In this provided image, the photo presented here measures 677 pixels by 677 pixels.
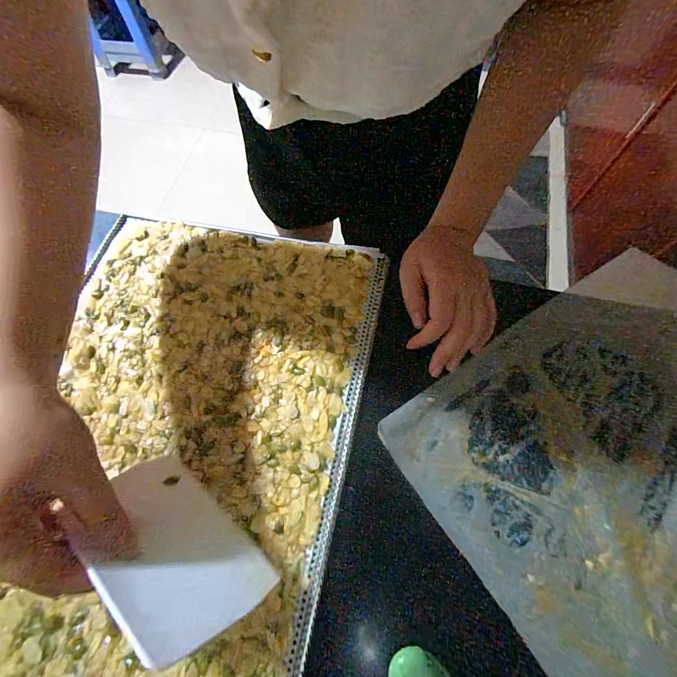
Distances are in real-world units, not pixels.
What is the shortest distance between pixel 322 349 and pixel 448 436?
13.7 cm

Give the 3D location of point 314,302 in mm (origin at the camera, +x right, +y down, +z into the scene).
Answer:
(-26, -37, 354)

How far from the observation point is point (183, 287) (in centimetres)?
36.1

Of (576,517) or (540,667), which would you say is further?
(576,517)

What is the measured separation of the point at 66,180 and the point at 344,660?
0.40m

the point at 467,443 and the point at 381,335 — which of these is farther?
the point at 381,335

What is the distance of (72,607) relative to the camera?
0.26 meters

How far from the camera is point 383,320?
1.145 ft

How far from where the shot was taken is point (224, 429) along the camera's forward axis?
30.7 centimetres

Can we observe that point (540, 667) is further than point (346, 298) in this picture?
No

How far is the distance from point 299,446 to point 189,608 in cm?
12.9

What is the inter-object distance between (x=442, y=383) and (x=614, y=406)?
0.15 metres

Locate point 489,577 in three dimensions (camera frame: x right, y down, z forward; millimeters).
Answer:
(112, 178, 267)

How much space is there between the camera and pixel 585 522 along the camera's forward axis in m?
0.28

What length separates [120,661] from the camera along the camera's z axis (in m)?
0.24

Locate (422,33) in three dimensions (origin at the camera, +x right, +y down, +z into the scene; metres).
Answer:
(0.046, -0.171, 0.191)

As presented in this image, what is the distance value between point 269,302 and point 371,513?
0.710ft

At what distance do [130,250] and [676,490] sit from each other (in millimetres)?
563

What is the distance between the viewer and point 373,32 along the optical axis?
0.628 feet

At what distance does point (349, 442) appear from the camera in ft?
0.99

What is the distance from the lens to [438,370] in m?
0.32
